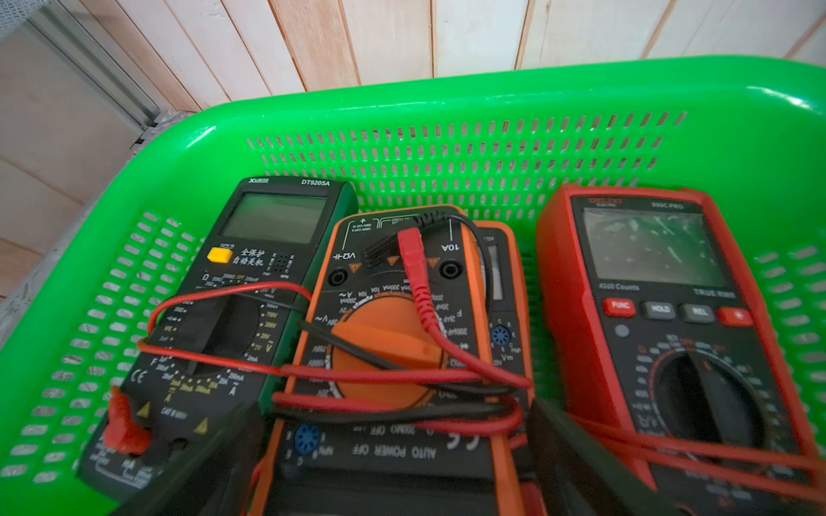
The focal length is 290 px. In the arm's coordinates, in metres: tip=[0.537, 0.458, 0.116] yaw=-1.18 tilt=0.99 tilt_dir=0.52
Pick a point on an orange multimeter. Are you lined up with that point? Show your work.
Orange multimeter: pixel (394, 339)
Going straight down, the gripper lands at: (399, 419)
Gap right in the image ≈ -0.001 m
Gap up in the image ≈ 0.023 m
Image right, in the arm's axes = (cos(yaw), sin(yaw)) = (cos(-1.18), sin(-1.18)) = (0.381, -0.925)
Image up, in the arm's axes = (-sin(yaw), cos(yaw)) = (0.925, 0.381)
Move = gap right · image right + gap up · image up = -0.001 · (0.381, -0.925) + 0.023 · (0.925, 0.381) = (0.021, 0.010) m
Target = tip + move = (0.537, 0.458) + (0.021, 0.010) = (0.558, 0.468) m
Distance to move = √(0.021² + 0.010²) = 0.023 m
Lined up (within 0.02 m)? 0.023 ≥ 0.02, so no
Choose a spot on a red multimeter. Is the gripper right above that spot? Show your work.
Red multimeter: pixel (661, 312)
Going straight down, the gripper lands at: (399, 419)
Gap right in the image ≈ 0.106 m
Gap up in the image ≈ 0.037 m
Image right, in the arm's axes = (cos(yaw), sin(yaw)) = (cos(-1.18), sin(-1.18)) = (0.381, -0.925)
Image up, in the arm's axes = (-sin(yaw), cos(yaw)) = (0.925, 0.381)
Move = gap right · image right + gap up · image up = 0.106 · (0.381, -0.925) + 0.037 · (0.925, 0.381) = (0.075, -0.084) m
Target = tip + move = (0.537, 0.458) + (0.075, -0.084) = (0.612, 0.374) m
Distance to move = √(0.075² + (-0.084)²) = 0.113 m
Lined up (within 0.02 m)? 0.113 ≥ 0.02, so no
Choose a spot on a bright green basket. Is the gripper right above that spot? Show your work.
Bright green basket: pixel (447, 89)
Going straight down, the gripper lands at: (399, 419)
Gap right in the image ≈ 0.028 m
Gap up in the image ≈ 0.143 m
Image right, in the arm's axes = (cos(yaw), sin(yaw)) = (cos(-1.18), sin(-1.18)) = (0.381, -0.925)
Image up, in the arm's axes = (-sin(yaw), cos(yaw)) = (0.925, 0.381)
Move = gap right · image right + gap up · image up = 0.028 · (0.381, -0.925) + 0.143 · (0.925, 0.381) = (0.143, 0.029) m
Target = tip + move = (0.537, 0.458) + (0.143, 0.029) = (0.680, 0.487) m
Distance to move = √(0.143² + 0.029²) = 0.146 m
Lined up (within 0.02 m)? 0.146 ≥ 0.02, so no
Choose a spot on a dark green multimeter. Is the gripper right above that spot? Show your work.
Dark green multimeter: pixel (234, 320)
Going straight down, the gripper lands at: (399, 419)
Gap right in the image ≈ -0.084 m
Gap up in the image ≈ 0.040 m
Image right, in the arm's axes = (cos(yaw), sin(yaw)) = (cos(-1.18), sin(-1.18)) = (0.381, -0.925)
Image up, in the arm's axes = (-sin(yaw), cos(yaw)) = (0.925, 0.381)
Move = gap right · image right + gap up · image up = -0.084 · (0.381, -0.925) + 0.040 · (0.925, 0.381) = (0.005, 0.093) m
Target = tip + move = (0.537, 0.458) + (0.005, 0.093) = (0.542, 0.551) m
Distance to move = √(0.005² + 0.093²) = 0.093 m
Lined up (within 0.02 m)? 0.093 ≥ 0.02, so no
